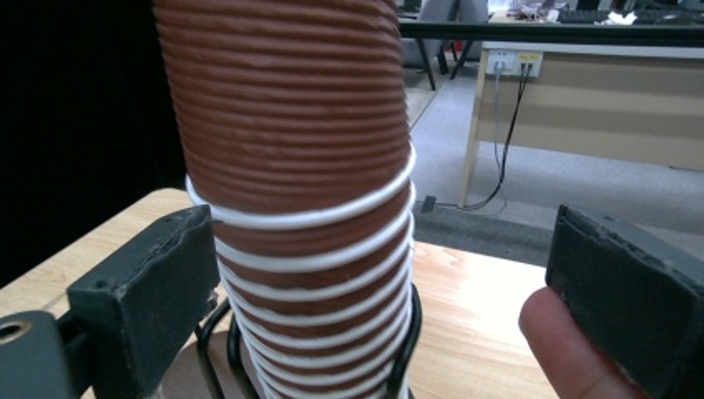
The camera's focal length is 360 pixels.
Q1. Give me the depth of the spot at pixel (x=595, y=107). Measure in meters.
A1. 1.21 m

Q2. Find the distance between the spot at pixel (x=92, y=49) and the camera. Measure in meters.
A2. 0.97 m

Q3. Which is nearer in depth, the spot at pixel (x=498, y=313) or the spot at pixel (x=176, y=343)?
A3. The spot at pixel (x=176, y=343)

